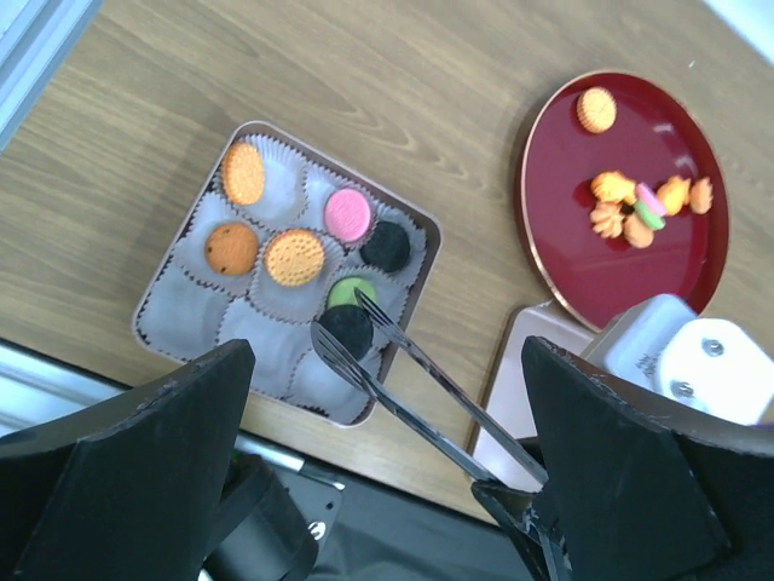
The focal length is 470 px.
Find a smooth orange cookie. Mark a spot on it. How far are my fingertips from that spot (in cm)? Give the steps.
Where the fingertips would meet: at (385, 350), depth: about 14.9 cm
Smooth orange cookie: at (294, 259), depth: about 37.7 cm
Ahead = object depth - fingertip depth = 37.7 - 14.9 = 22.8 cm
Right of the fingertips: about -7.5 cm
Down from the fingertips: about -4.5 cm
Straight-line distance = sqrt(ahead^2 + right^2 + down^2) = sqrt(22.8^2 + (-7.5)^2 + (-4.5)^2) = 24.4 cm
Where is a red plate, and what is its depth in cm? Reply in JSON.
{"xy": [598, 277], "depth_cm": 51.4}
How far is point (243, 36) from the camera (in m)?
0.401
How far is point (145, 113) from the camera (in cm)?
37.1
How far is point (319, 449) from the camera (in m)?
0.400
